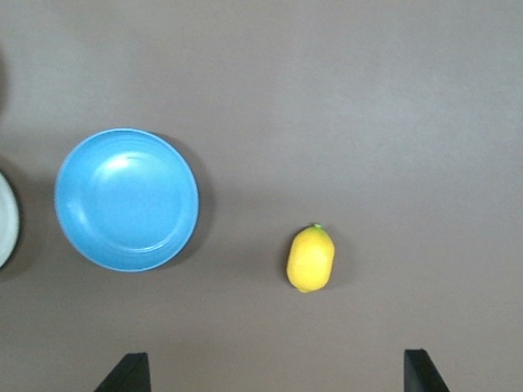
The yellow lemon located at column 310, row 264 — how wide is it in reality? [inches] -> around 2.2 in
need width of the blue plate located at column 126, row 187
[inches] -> around 8.0 in
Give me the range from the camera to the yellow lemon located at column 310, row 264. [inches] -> around 21.8 in
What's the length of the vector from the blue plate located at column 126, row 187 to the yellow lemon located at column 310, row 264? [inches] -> around 11.2 in
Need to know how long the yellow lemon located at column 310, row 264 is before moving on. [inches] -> around 3.6 in
